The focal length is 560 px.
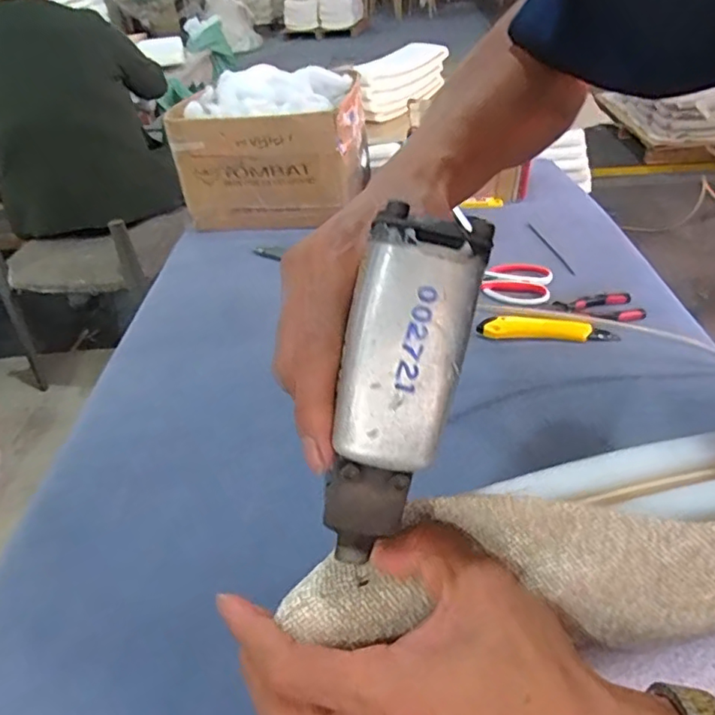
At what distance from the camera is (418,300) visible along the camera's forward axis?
0.630ft

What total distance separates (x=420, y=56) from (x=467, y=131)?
2.210m

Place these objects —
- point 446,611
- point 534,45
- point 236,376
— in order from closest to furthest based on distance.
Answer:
point 446,611 < point 534,45 < point 236,376

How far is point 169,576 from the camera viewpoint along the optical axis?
0.476 metres

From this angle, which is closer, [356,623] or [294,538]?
[356,623]

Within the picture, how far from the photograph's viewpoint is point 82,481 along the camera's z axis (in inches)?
22.23

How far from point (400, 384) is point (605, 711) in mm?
136

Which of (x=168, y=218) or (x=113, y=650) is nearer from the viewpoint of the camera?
(x=113, y=650)

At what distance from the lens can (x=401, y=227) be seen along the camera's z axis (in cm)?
18.9

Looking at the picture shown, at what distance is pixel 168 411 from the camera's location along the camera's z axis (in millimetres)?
652

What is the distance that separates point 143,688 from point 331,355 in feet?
1.155

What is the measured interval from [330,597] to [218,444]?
1.286ft

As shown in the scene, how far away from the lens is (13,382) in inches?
77.05

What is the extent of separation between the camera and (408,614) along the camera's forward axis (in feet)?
0.767

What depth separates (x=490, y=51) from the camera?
34.9 centimetres

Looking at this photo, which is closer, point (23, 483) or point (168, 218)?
point (23, 483)

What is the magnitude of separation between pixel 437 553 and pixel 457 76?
0.281 meters

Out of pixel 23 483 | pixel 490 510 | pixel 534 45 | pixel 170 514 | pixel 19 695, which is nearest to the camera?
pixel 490 510

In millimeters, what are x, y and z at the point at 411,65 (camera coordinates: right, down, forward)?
(210, -1140, 2199)

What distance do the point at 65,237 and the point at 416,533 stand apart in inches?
75.15

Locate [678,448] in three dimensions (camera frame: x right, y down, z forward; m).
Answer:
(0.165, 0.047, 0.289)

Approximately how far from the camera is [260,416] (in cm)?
63.0

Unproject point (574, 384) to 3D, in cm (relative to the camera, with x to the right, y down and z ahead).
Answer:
(24.3, 3.1, 63.1)
